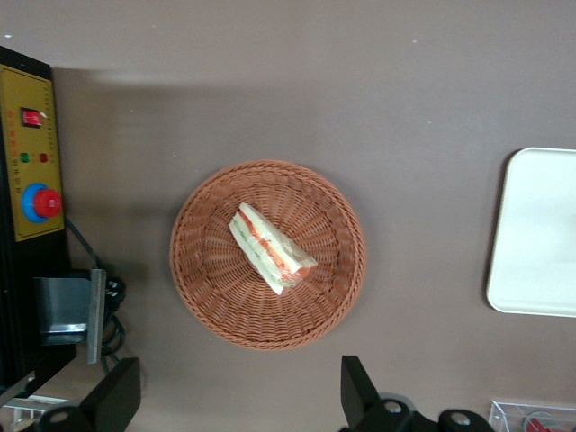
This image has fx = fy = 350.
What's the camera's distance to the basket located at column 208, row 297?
22.2 in
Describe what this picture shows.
A wedge-shaped sandwich sits in a round wicker basket on a grey surface, with a control box on the left, a pale tray on the right and dark gripper parts along the bottom edge.
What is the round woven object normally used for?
Holding or serving things
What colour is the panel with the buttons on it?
The panel is yellow.
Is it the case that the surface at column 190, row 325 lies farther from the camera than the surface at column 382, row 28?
Yes
